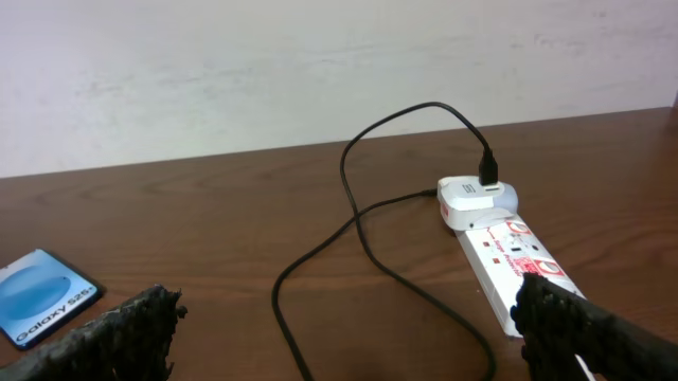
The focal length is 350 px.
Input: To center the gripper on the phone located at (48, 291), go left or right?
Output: Left.
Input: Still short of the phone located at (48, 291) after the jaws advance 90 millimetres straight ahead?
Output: yes
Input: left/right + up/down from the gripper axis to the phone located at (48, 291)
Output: Left by 296 millimetres / down by 169 millimetres.
